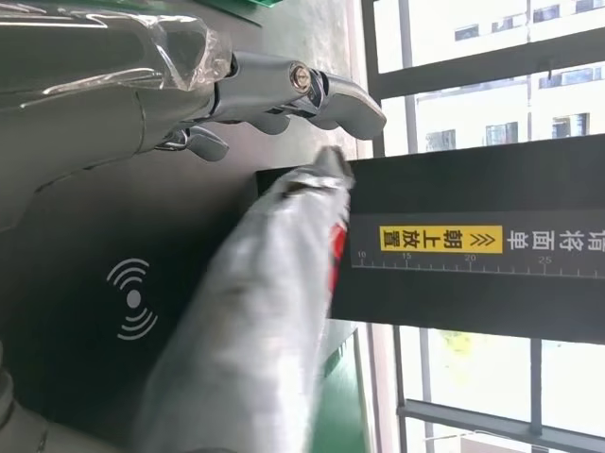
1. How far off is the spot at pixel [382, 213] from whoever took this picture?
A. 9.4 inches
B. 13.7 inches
B. 13.7 inches
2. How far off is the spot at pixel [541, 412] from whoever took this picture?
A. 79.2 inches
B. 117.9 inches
B. 117.9 inches
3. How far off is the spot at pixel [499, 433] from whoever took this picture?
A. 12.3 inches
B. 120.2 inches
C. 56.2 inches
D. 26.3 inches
B. 120.2 inches
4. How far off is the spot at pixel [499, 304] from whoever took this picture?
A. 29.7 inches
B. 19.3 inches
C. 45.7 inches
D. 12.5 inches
D. 12.5 inches
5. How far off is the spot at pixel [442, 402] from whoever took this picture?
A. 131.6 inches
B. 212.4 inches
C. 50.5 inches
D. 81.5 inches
A. 131.6 inches
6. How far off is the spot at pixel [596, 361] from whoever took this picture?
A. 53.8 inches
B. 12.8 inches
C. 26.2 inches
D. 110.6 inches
D. 110.6 inches
